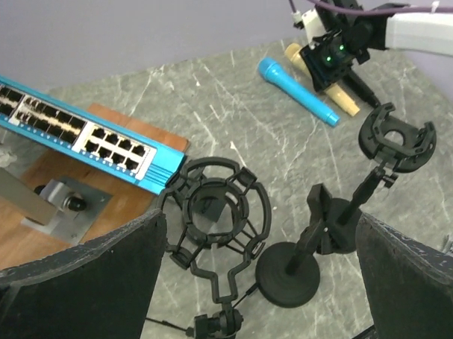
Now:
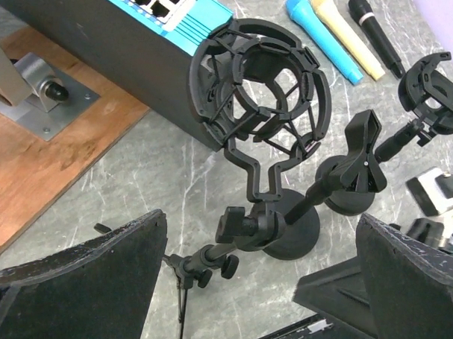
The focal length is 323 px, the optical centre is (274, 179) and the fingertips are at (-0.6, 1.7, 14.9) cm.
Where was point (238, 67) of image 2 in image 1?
[187, 210]
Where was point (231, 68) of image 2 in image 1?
[182, 211]
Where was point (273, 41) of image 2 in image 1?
[212, 178]
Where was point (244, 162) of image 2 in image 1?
[205, 276]
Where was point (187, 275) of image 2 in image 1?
out of view
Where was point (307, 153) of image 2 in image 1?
[254, 255]
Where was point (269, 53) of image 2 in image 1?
[210, 187]
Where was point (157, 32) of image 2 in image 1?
[132, 182]
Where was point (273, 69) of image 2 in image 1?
[219, 193]
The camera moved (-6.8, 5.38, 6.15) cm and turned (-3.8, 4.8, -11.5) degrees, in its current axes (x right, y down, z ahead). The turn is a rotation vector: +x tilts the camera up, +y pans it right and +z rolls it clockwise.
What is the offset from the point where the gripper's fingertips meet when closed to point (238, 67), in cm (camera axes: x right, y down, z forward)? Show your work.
In image 1: (187, 210)
Lens distortion: small
Without the rotation = (187, 210) rotated by (3.8, -4.8, 11.5) degrees = (155, 168)
Parallax in y = 168 - 67 = 101 px
Pixels from centre = 168 - 179 = -11 px
Depth = (focal length * move down - pixels from centre * move ahead) / parallax = (323 * 5.38 - (-11) * 6.15) / 101 = (1737.74 - (-67.65)) / 101 = 1805.39 / 101 = 17.9 cm
Right of the camera = (x - centre x) * depth / focal length = (238 - 274) * 17.9 / 323 = -2.0 cm
Down from the camera = (y - centre y) * depth / focal length = (67 - 179) * 17.9 / 323 = -6.2 cm
From the fingertips = (right, down, depth) - fingertips = (-2.0, -6.2, 17.9) - (-0.6, 1.7, 14.9) = (-1.4, -7.9, 3.0) cm
Between the fingers? no
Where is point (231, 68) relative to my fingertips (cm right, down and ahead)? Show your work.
In image 1: (182, 211)
Lens distortion: small
Without the rotation = (182, 211) rotated by (3.8, -4.8, 11.5) degrees = (150, 168)
Parallax in y = 168 - 68 = 100 px
Pixels from centre = 168 - 179 = -11 px
Depth = (focal length * move down - pixels from centre * move ahead) / parallax = (323 * 5.38 - (-11) * 6.15) / 100 = (1737.74 - (-67.65)) / 100 = 1805.39 / 100 = 18.1 cm
Right of the camera = (x - centre x) * depth / focal length = (231 - 274) * 18.1 / 323 = -2.4 cm
Down from the camera = (y - centre y) * depth / focal length = (68 - 179) * 18.1 / 323 = -6.2 cm
From the fingertips = (right, down, depth) - fingertips = (-2.4, -6.2, 18.1) - (-0.6, 1.7, 14.9) = (-1.8, -7.9, 3.2) cm
Between the fingers? no
